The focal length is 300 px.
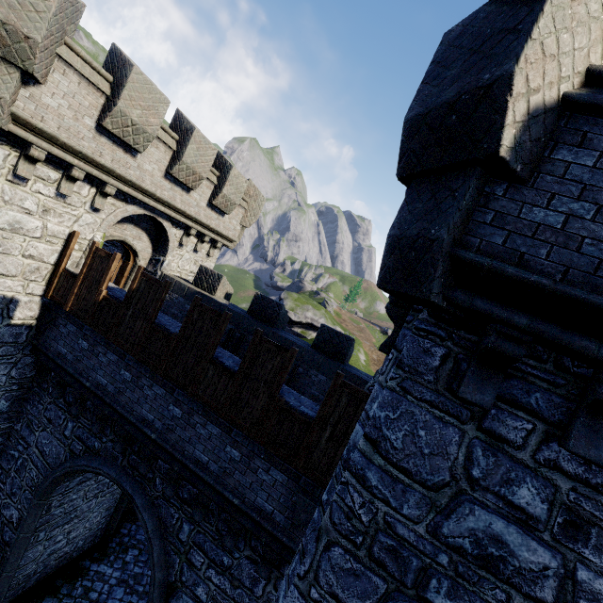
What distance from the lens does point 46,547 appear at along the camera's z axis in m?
10.5

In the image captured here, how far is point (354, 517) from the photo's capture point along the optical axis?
3.49 m

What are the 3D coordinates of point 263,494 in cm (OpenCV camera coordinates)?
(-85, 429, 671)

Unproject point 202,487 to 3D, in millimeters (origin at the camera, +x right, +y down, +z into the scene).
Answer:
(-2394, 4482, 7262)

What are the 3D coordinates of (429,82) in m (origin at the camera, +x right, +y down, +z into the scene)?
(1.50, -2.58, 3.54)

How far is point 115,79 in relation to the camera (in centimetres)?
816

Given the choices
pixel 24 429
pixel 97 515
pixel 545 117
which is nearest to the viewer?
pixel 545 117

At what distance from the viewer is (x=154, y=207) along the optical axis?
11016mm

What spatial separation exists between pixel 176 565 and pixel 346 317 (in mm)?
64211

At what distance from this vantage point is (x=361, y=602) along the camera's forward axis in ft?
11.1

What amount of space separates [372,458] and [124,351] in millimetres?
7508

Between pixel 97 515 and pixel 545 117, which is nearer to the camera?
pixel 545 117

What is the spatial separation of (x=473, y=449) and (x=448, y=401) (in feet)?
1.73

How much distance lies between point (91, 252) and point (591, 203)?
419 inches

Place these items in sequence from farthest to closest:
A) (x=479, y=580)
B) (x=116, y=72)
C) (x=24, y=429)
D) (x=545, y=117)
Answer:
1. (x=24, y=429)
2. (x=116, y=72)
3. (x=479, y=580)
4. (x=545, y=117)

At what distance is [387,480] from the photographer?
3426mm

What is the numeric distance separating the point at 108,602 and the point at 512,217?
17252mm

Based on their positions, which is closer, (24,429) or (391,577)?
(391,577)

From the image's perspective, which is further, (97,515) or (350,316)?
(350,316)

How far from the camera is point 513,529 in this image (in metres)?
3.02

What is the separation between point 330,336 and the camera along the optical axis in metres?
10.9

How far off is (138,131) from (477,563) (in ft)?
38.2

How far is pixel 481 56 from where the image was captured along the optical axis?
292 cm
